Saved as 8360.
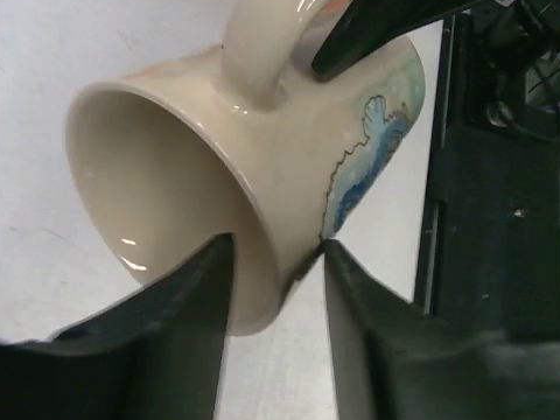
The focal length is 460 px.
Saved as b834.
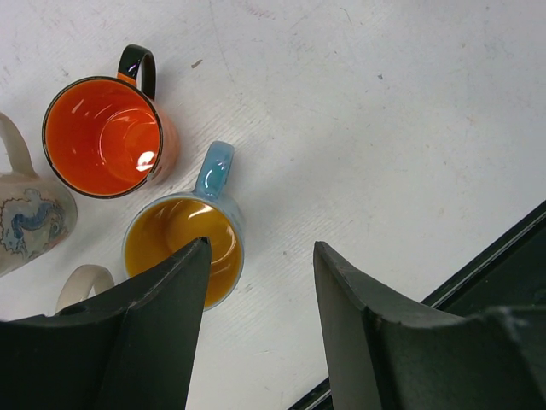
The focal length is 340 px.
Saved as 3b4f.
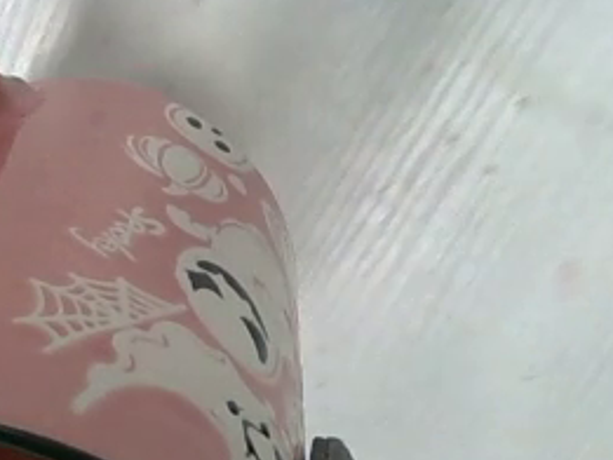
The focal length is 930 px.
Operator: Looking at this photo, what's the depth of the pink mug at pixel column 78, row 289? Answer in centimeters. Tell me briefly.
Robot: Depth: 11.1 cm.
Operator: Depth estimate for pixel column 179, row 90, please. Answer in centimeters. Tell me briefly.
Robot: It's about 24.4 cm away.
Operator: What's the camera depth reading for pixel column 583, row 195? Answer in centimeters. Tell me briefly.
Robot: Estimated at 26.0 cm.
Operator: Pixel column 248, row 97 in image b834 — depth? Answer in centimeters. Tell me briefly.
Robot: 33.2 cm from the camera.
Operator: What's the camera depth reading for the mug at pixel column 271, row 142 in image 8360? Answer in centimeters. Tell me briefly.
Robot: Roughly 12.3 cm from the viewpoint.
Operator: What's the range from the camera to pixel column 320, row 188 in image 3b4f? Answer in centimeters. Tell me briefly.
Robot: Its depth is about 25.4 cm.
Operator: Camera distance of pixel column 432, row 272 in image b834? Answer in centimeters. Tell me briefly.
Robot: Roughly 36.7 cm from the viewpoint.
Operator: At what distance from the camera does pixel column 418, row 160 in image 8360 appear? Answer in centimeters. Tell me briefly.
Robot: 43.0 cm.
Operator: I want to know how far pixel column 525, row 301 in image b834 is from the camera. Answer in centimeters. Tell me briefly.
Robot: 37.7 cm from the camera.
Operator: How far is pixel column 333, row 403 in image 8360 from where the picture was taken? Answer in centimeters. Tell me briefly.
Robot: Depth: 34.9 cm.
